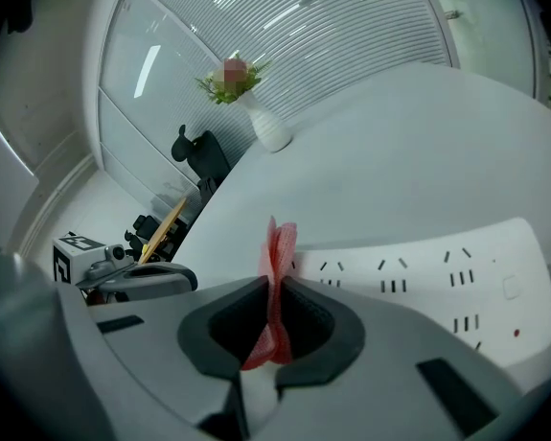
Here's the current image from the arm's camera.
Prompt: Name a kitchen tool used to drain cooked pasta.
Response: A colander

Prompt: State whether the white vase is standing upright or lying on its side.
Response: Standing upright

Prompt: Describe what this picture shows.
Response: A gripper holds a piece of reddish-pink material over a white table, with a white vase of flowers, a marked white strip, a black chair and ribbed glass panels beyond.

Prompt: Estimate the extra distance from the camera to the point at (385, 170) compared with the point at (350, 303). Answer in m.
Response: 0.083

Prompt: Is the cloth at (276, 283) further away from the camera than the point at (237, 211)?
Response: No.

